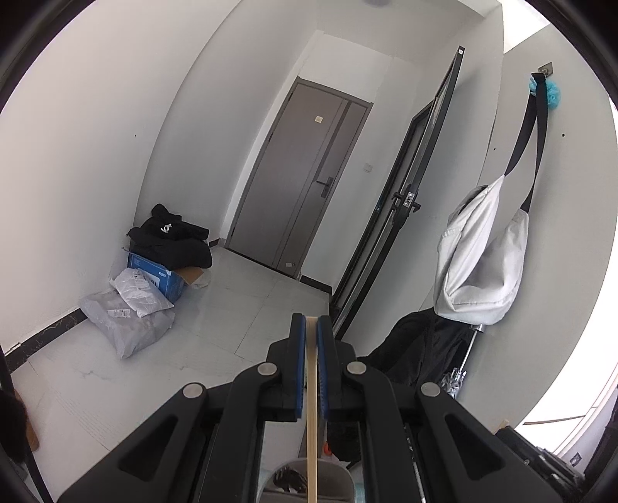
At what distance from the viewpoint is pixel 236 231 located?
7.994ft

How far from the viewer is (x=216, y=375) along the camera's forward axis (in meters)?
0.922

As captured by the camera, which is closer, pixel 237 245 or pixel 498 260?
pixel 498 260

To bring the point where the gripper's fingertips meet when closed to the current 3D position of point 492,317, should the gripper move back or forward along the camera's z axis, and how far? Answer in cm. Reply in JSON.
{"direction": "forward", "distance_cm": 20.1}

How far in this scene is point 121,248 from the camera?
0.905 m

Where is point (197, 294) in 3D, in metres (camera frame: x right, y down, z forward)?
(-0.727, 0.196, 1.434)

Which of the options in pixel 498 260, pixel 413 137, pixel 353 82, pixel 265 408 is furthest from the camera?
pixel 353 82

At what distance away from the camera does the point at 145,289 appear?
933 millimetres

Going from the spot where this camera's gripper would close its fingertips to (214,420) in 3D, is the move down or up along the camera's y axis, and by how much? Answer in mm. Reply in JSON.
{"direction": "down", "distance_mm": 18}

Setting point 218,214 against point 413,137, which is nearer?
point 413,137

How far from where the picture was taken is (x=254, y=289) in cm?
188.2

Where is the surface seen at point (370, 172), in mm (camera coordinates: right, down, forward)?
(603, -894, 2161)

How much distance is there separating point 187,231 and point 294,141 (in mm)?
1505

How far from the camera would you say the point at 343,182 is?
2.217 meters

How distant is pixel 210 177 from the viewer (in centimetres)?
163.4

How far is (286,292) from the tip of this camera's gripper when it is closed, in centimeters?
197.4

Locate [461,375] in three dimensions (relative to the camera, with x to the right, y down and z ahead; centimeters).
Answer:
(31.2, 22.7, 37.5)

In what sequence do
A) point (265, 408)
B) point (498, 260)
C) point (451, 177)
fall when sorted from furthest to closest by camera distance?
point (451, 177), point (498, 260), point (265, 408)

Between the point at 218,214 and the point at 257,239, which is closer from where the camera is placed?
the point at 218,214

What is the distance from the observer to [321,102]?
6.597ft

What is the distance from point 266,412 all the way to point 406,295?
2.743 ft

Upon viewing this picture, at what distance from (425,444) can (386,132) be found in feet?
8.277

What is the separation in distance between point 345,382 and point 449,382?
44.1cm

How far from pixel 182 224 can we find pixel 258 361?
84.4 cm

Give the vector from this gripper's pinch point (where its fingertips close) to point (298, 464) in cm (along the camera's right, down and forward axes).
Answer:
(-1.0, 18.0, 5.9)

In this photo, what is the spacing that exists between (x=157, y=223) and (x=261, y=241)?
1.451 m

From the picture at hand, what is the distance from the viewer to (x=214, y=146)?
145.8 cm
